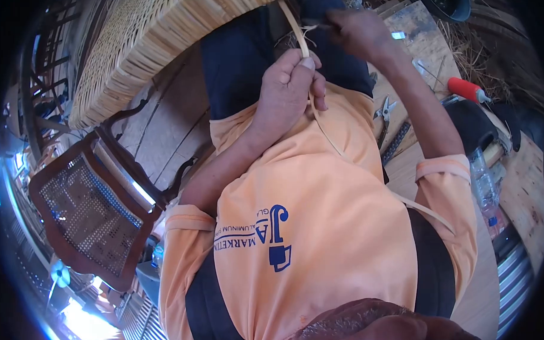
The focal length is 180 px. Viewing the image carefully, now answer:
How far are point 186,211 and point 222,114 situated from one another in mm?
197

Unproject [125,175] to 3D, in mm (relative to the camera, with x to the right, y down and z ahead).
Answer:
(-660, 30, 626)

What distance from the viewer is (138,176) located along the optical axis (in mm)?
657

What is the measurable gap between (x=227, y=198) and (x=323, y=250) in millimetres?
128

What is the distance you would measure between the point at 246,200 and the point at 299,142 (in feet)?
0.308

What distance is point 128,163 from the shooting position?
24.88 inches

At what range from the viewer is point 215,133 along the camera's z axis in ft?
1.253

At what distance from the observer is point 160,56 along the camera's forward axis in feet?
0.662

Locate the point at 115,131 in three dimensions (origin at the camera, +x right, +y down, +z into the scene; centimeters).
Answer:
(-131.5, -30.8, 109.1)

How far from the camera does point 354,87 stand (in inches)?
12.35

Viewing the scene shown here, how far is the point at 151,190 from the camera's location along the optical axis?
70.1 centimetres

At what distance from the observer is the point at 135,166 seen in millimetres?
655

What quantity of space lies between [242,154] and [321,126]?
112 millimetres

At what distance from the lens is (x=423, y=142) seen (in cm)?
22.5

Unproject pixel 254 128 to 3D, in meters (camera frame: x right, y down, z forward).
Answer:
(-0.022, -0.051, 0.223)

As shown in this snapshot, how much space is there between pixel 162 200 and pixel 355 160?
2.644 ft

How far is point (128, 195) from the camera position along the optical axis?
70.0 centimetres

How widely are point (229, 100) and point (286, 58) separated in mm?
173
